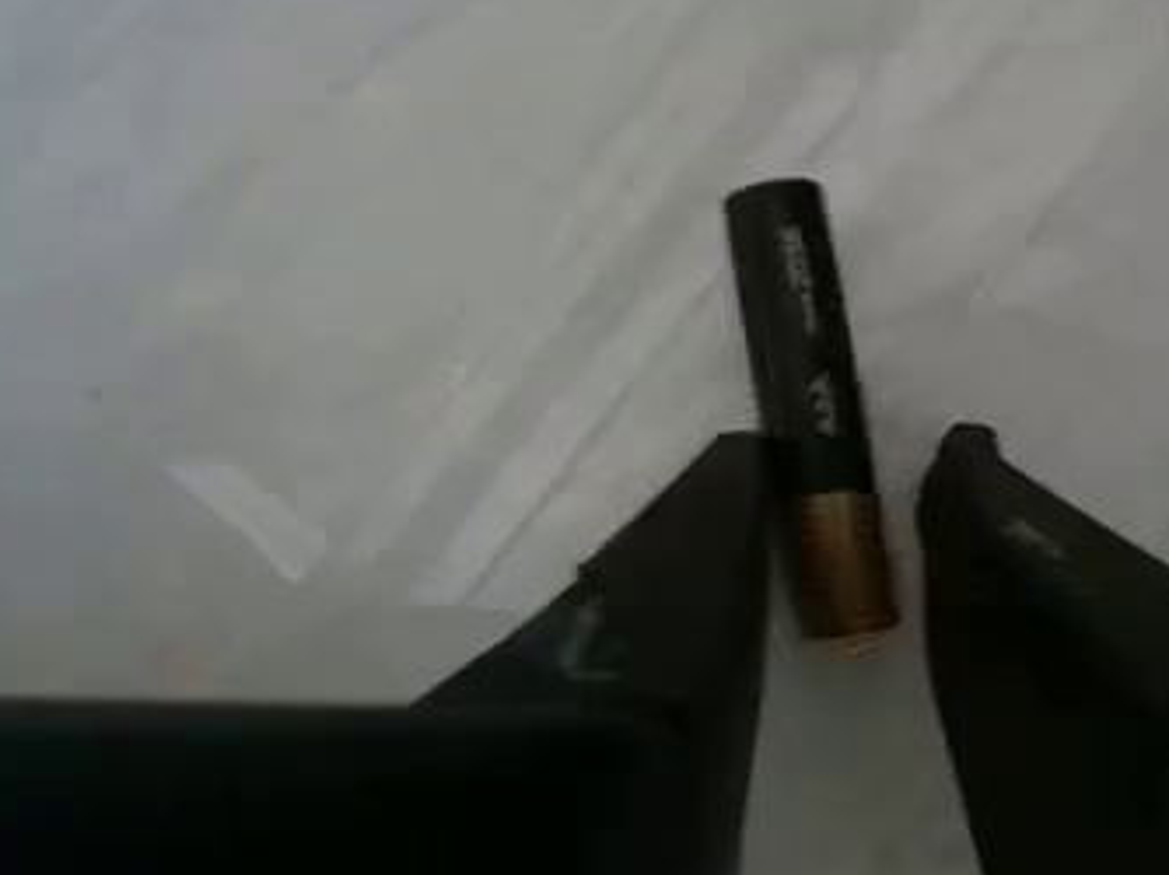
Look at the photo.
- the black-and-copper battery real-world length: 4.4 centimetres
